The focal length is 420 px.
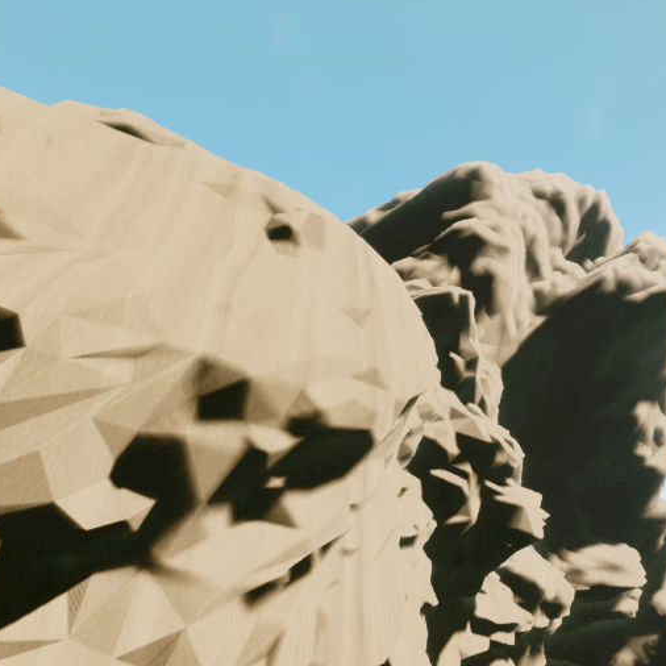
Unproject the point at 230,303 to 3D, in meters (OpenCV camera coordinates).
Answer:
(-1.60, -0.46, 6.74)

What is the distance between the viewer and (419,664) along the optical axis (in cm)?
937

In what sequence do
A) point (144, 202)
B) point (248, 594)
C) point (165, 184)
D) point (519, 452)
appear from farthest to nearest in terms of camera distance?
point (519, 452), point (165, 184), point (144, 202), point (248, 594)

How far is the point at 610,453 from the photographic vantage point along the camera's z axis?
29.6 m

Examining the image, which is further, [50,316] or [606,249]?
[606,249]

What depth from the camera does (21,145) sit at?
7.62 metres

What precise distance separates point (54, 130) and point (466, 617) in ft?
67.8

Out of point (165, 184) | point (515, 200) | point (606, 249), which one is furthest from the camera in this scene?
point (606, 249)

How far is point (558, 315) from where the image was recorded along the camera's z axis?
2748 cm

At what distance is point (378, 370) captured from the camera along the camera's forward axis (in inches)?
304

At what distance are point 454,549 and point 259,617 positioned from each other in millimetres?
10695

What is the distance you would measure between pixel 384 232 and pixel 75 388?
2429 cm

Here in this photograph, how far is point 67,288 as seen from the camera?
5.63 metres

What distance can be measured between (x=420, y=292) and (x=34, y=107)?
12.8m

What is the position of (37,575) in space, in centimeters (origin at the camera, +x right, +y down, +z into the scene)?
(-345, 285, 489)

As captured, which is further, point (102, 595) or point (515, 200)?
point (515, 200)

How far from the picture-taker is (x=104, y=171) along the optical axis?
8385 millimetres

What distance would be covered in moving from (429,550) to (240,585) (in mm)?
10561

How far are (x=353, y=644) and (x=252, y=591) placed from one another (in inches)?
84.4

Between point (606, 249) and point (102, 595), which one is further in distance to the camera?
point (606, 249)

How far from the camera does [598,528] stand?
2987cm

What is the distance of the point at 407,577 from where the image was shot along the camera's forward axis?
10.2 metres

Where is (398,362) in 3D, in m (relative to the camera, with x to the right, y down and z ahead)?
(1.31, 0.60, 8.32)
